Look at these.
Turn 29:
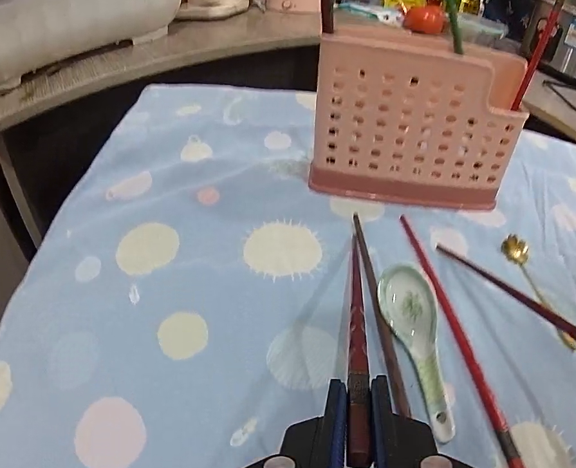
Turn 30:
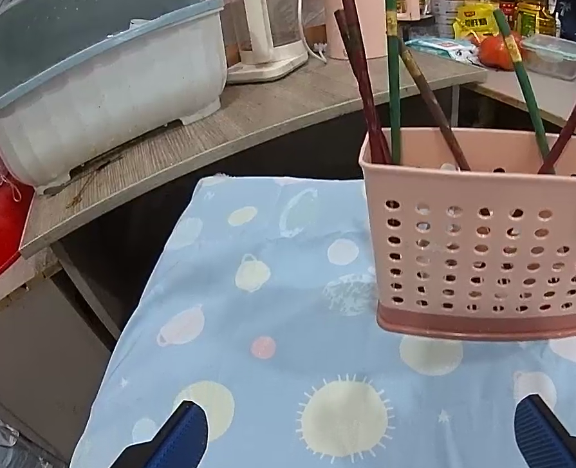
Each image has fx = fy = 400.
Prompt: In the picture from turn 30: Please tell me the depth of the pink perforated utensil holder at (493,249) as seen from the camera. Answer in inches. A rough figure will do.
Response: 9 in.

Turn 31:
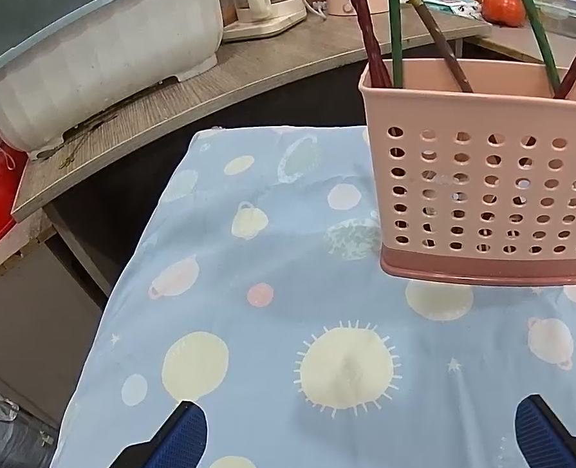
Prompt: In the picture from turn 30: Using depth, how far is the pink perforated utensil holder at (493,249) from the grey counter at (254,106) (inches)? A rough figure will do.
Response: 19 in.

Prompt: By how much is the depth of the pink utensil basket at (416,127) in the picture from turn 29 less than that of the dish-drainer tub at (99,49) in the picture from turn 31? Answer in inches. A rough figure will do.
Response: 6 in.

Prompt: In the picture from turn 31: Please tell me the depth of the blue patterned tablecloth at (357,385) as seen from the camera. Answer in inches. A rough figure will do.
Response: 9 in.

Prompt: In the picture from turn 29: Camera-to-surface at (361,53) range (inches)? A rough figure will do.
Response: 11 in.

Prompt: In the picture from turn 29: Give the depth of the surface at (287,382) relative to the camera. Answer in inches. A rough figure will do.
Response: 9 in.

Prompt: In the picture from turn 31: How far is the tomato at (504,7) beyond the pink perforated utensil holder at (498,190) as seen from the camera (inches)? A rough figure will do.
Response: 16 in.

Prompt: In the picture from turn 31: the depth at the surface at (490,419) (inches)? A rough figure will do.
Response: 8 in.

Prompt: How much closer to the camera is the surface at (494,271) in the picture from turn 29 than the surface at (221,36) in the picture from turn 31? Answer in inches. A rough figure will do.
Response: 11 in.

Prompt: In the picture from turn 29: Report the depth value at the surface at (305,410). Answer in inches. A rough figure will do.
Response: 8 in.

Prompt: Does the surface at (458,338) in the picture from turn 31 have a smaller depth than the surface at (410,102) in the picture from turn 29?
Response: Yes.

